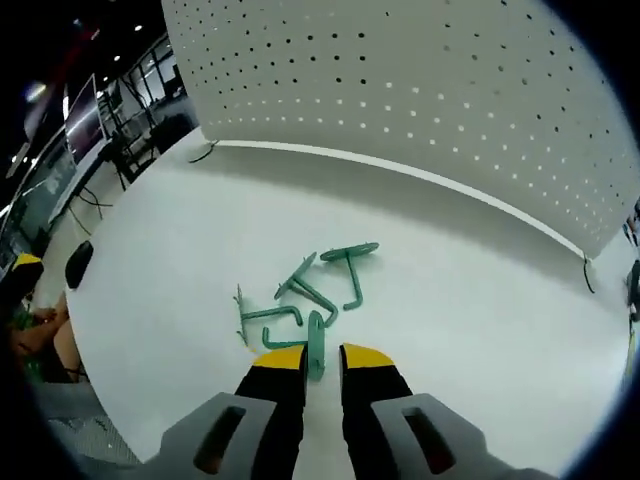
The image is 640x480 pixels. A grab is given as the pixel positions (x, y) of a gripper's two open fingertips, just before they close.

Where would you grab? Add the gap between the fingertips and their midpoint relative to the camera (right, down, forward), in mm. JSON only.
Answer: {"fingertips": [[294, 328], [341, 325]], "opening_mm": 32, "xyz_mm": [-4, 54, 135]}

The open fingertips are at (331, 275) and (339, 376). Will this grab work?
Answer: No

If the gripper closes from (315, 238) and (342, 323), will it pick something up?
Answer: Yes

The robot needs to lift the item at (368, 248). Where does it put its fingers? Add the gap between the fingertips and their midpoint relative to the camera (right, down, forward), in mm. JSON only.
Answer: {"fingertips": [[323, 246], [336, 312]], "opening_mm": 55, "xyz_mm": [5, 22, 154]}

